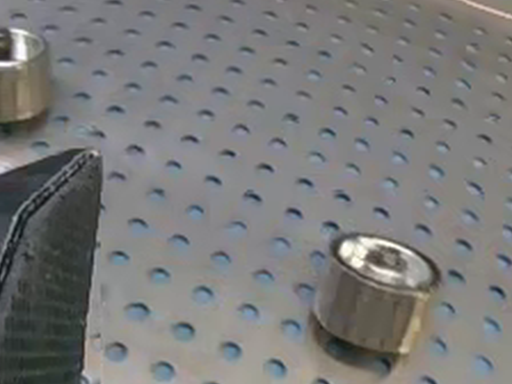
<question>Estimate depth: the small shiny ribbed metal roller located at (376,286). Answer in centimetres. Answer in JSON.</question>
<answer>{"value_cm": 26.3}</answer>
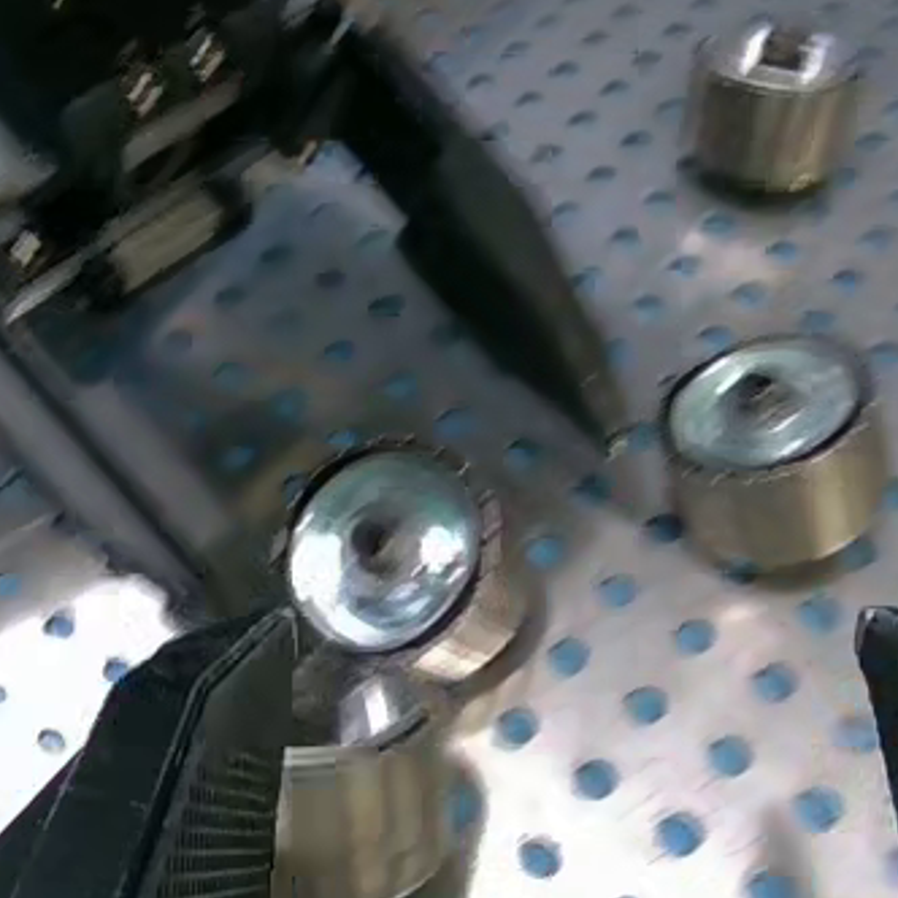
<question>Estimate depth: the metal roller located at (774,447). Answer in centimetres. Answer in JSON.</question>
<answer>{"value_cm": 16.8}</answer>
